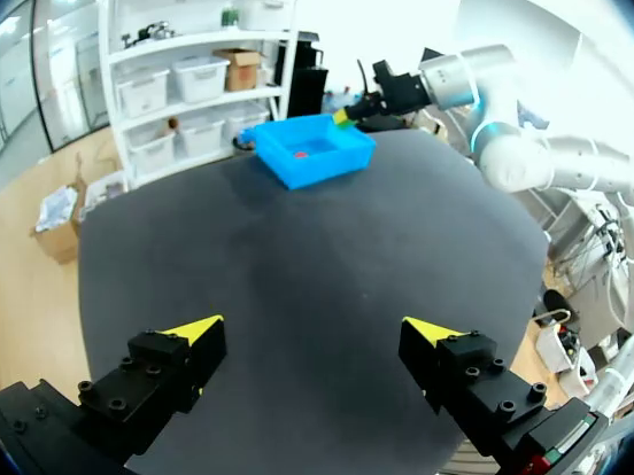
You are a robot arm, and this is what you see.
Question: please estimate depth for pixel column 370, row 414
Measure in cm.
Answer: 22.8

Question: Tell me the distance from the viewpoint to pixel column 162, row 174. Measure in cm.
Answer: 130.8

Question: depth of pixel column 231, row 202
Measure in cm.
Answer: 40.8

Question: Find the distance between pixel column 476, row 251 and the camera. Measure in cm.
Answer: 44.7

Question: Estimate the camera's range to pixel column 434, row 227. Measure in cm.
Answer: 46.8

Question: Which is closer to the camera if you compare pixel column 389, row 290 and pixel column 396, row 65?
Answer: pixel column 389, row 290

